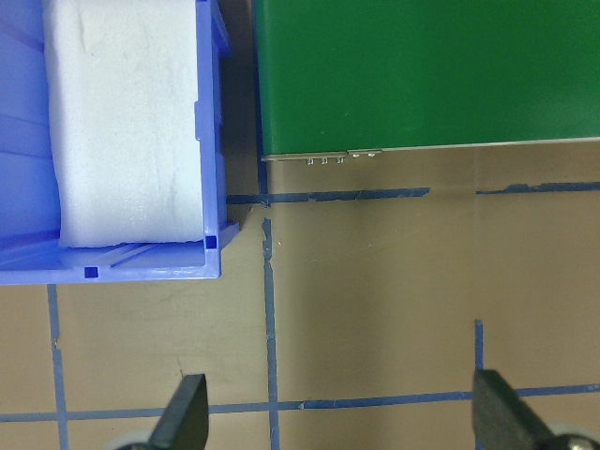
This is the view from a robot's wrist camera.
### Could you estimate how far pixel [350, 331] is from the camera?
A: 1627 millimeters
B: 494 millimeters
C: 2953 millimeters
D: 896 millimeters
B

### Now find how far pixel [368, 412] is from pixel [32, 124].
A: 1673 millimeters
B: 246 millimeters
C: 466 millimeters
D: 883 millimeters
C

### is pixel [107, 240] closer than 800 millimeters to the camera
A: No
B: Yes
B

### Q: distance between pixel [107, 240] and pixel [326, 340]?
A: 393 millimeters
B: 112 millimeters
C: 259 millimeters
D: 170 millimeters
C

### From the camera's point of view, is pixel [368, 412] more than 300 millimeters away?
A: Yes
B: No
A

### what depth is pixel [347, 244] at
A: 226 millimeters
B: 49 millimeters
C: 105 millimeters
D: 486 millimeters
D

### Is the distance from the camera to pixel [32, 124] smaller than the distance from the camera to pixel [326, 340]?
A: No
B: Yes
B

